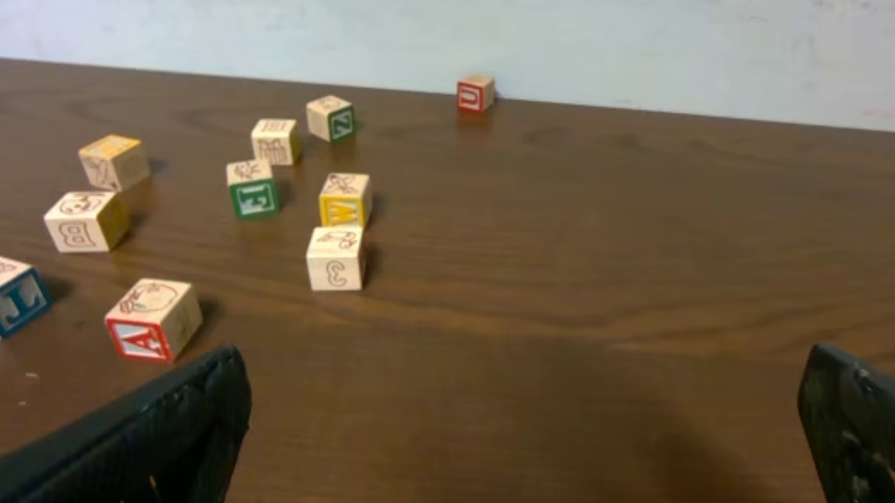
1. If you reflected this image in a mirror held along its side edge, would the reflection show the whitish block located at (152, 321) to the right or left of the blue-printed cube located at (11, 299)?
left
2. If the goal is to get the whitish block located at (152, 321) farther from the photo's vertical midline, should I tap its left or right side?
right
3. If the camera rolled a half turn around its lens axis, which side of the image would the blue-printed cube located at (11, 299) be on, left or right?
right
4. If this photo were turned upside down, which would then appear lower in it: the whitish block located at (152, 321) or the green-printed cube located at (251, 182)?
the green-printed cube
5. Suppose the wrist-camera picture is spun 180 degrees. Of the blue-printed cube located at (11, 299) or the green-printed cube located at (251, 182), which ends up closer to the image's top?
the blue-printed cube
